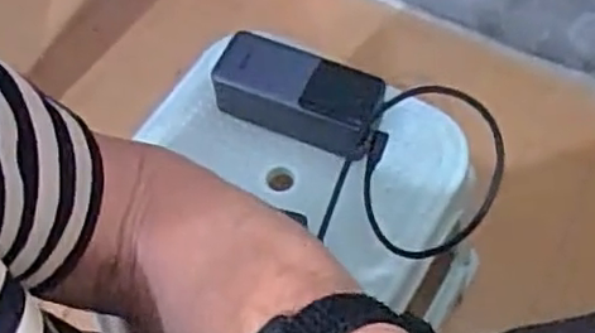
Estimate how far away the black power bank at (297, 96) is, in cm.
63.5
